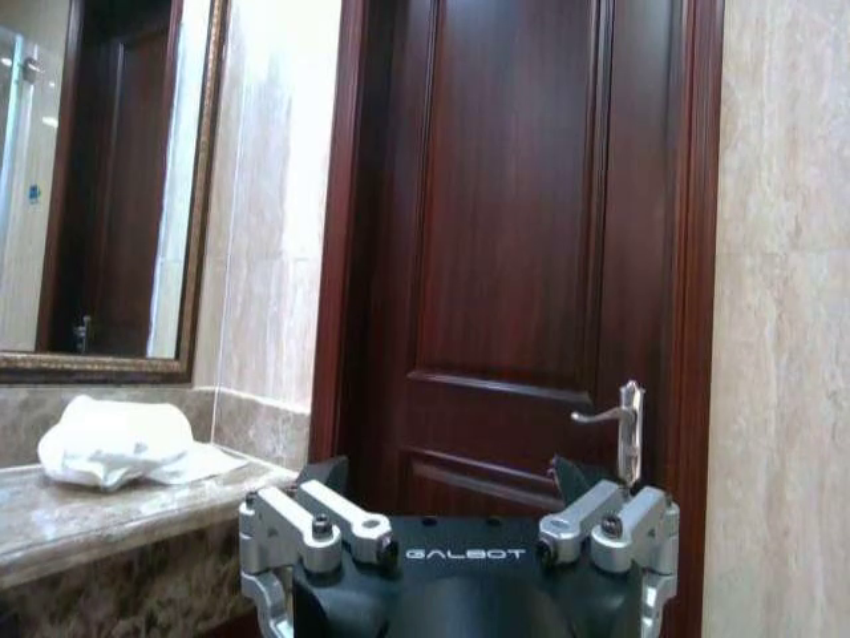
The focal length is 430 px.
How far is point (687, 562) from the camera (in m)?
0.651
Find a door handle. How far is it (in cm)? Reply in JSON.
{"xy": [627, 412], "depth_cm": 81.2}
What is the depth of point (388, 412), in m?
1.083
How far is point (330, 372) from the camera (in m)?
1.039
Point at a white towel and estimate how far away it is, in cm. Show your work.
Position in the image: (104, 444)
Edges: (139, 477), (147, 404)
Size in the image = sqrt((147 - 139)^2 + (477 - 404)^2) = 73 px
True size: about 14.4 cm
Distance from the camera = focal length * true size / size in the image = 430 * 14.4 / 73 = 84.8 cm
